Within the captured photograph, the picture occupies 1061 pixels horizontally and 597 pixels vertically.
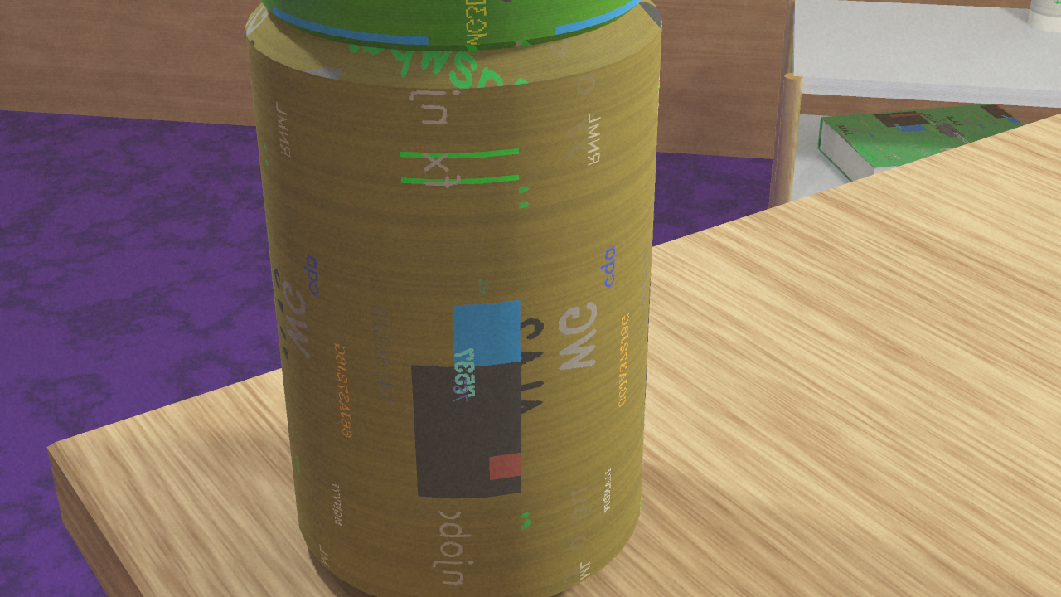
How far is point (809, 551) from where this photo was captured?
33.4 centimetres

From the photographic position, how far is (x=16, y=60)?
3.016m

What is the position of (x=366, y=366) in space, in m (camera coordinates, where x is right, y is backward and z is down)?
(-0.034, -0.281, 0.014)

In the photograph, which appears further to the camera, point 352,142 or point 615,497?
point 615,497

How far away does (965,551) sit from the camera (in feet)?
1.096

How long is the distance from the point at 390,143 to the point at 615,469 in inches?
3.88

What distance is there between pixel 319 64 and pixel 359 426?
0.079 metres

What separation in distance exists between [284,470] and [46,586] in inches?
56.84

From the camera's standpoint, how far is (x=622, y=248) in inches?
11.14

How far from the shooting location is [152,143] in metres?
2.907

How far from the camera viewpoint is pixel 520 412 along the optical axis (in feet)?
0.932

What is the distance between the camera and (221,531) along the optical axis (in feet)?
1.122

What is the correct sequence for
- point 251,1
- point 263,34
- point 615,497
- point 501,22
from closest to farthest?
point 501,22 → point 263,34 → point 615,497 → point 251,1

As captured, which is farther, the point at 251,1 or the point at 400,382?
the point at 251,1

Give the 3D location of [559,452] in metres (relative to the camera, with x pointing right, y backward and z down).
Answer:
(0.006, -0.293, 0.033)

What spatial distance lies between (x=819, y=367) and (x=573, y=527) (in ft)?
0.432

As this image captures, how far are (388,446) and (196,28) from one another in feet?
9.089

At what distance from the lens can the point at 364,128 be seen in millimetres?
254

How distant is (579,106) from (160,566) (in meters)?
0.158

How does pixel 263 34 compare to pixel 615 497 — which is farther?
pixel 615 497

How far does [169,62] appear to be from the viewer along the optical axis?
2.955 m

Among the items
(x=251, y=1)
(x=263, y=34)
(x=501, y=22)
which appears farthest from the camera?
(x=251, y=1)

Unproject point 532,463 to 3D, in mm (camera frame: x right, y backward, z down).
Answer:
(0, -291, 35)
